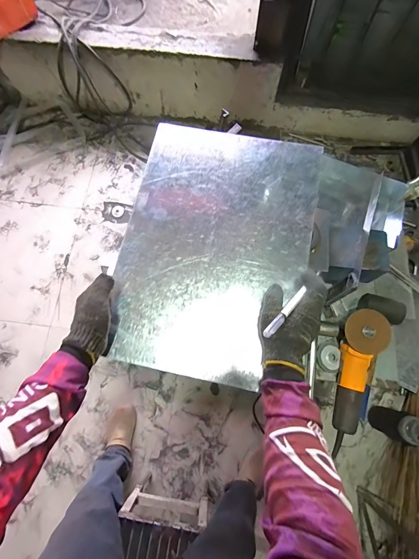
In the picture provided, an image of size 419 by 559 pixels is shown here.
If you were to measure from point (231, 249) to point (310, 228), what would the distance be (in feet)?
0.508

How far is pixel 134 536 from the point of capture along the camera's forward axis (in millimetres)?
768

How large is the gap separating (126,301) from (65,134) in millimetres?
1466

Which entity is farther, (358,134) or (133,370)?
(358,134)

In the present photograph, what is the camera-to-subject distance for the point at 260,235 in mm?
564

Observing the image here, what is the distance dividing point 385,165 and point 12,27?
1852mm

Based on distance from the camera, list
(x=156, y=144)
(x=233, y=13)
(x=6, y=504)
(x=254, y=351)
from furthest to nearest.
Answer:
(x=233, y=13)
(x=156, y=144)
(x=254, y=351)
(x=6, y=504)

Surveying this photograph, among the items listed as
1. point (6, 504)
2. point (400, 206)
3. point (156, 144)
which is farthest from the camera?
point (400, 206)

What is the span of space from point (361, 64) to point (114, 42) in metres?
1.067

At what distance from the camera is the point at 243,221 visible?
573mm

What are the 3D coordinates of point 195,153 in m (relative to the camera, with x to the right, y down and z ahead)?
(-0.031, -0.265, 0.614)

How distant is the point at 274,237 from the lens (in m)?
0.560

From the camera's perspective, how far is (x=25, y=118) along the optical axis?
1612 mm

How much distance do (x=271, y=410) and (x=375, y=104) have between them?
1574 mm

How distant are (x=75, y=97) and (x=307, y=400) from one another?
1707 mm

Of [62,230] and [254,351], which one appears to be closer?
[254,351]

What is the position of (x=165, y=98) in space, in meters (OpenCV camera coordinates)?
(-0.224, -0.919, 1.484)

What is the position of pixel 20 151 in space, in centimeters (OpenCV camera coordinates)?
(-99.1, -66.8, 152.5)

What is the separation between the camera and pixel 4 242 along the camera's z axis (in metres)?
1.441

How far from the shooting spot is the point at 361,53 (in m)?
1.211

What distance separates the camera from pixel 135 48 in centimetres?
123.8

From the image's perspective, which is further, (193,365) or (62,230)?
(62,230)

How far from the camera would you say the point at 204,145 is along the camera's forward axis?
619 mm
